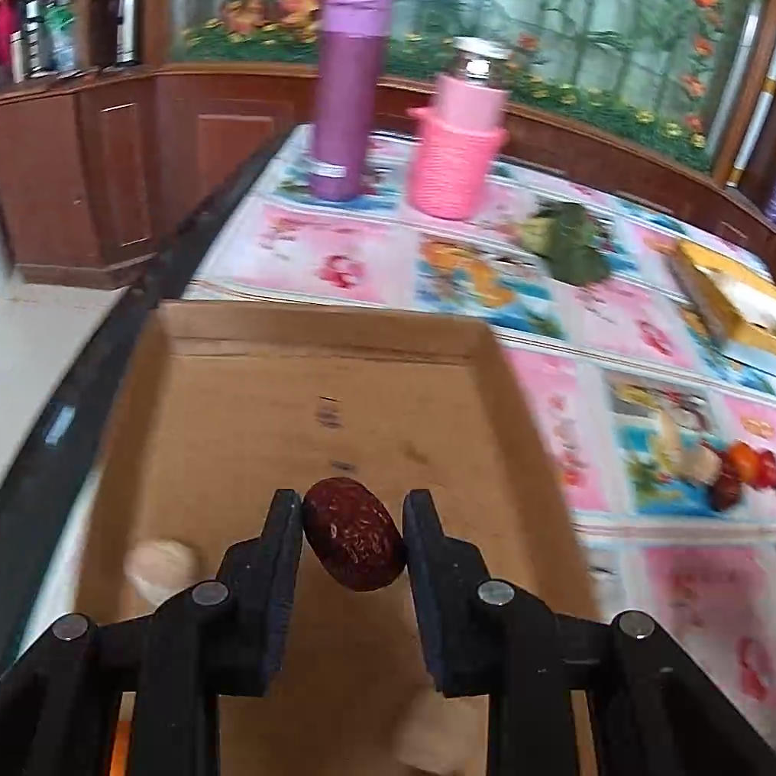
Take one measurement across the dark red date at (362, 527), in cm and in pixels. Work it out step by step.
Real span ≈ 2.2 cm
Edge pixels: (315, 555), (389, 513)
Span in the image = √((389 - 315)² + (555 - 513)²) = 85 px
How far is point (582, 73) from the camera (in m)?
1.038
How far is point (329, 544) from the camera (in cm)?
10.9
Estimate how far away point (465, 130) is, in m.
0.381
